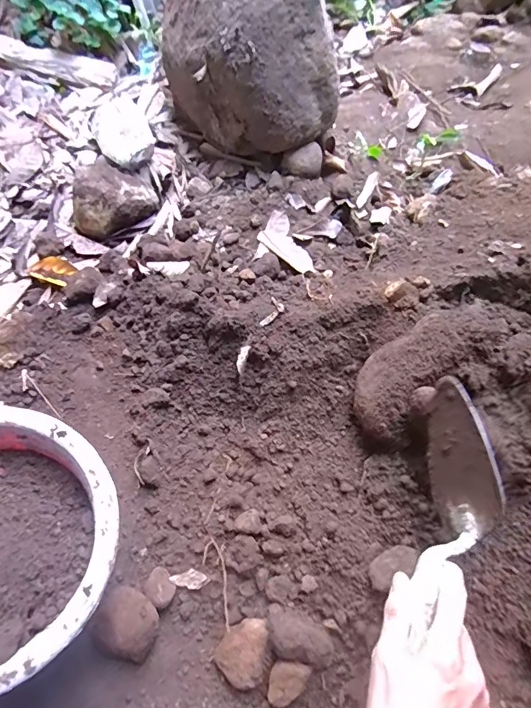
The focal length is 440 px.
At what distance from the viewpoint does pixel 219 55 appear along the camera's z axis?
67.9 centimetres

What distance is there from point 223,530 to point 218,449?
106mm

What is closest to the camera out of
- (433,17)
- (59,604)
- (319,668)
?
(59,604)

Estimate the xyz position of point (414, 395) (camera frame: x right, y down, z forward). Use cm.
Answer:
(15.0, 4.3, 45.1)

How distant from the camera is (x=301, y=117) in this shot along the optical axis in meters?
0.721

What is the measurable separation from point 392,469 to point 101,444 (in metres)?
0.382

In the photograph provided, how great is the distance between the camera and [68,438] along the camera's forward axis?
43.6cm

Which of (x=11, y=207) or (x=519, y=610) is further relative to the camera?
(x=11, y=207)

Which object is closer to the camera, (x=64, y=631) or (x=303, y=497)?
(x=64, y=631)

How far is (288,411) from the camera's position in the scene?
1.873 ft

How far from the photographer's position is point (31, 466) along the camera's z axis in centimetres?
47.0

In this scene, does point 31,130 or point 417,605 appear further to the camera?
point 31,130

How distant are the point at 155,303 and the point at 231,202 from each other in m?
0.257

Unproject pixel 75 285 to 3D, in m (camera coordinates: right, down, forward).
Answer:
(-0.285, -0.102, 0.653)

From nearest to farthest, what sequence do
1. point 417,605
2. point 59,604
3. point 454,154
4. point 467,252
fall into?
point 417,605 < point 59,604 < point 467,252 < point 454,154

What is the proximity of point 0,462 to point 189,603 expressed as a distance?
27.3 cm

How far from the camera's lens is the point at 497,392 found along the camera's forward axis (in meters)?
0.457

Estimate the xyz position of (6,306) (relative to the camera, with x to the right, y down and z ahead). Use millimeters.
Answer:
(-400, -71, 669)

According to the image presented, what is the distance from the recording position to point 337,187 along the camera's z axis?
808 mm

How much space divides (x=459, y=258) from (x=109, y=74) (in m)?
0.820

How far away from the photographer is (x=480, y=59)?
0.984 meters

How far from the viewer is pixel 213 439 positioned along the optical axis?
59.9 centimetres

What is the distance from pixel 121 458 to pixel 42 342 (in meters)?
0.219
